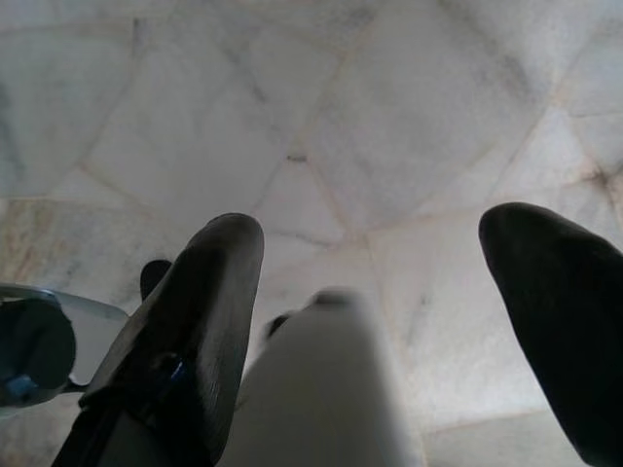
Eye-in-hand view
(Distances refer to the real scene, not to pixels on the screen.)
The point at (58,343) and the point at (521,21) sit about 29.2 inches from each other.
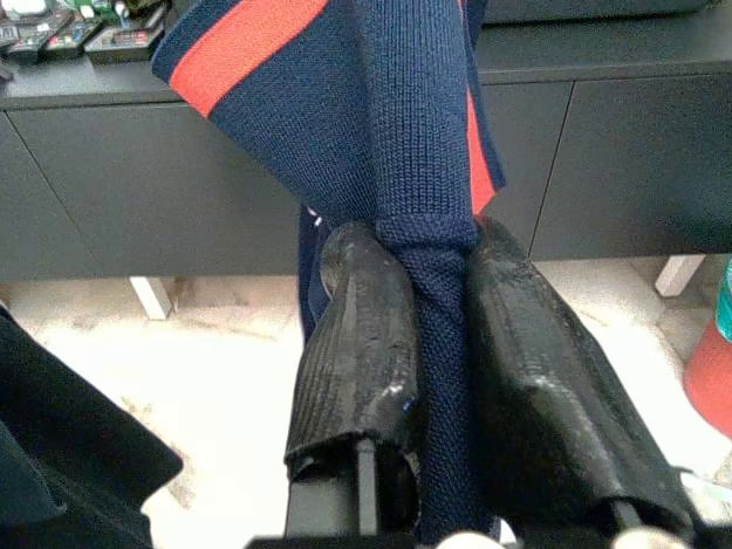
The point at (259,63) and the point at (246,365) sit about 36.1 inches from each other.
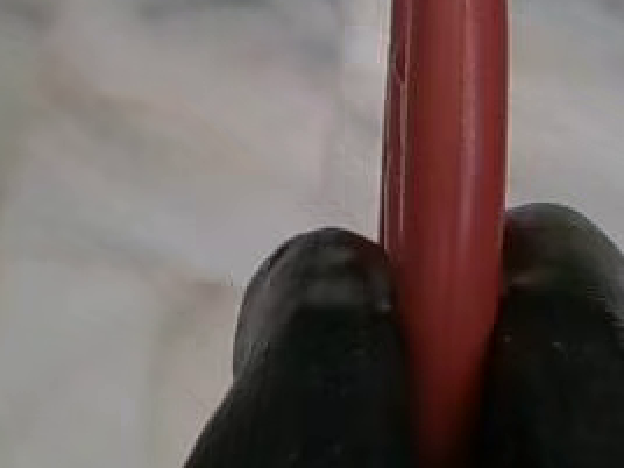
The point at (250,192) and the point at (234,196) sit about 0.6 inches from each other.
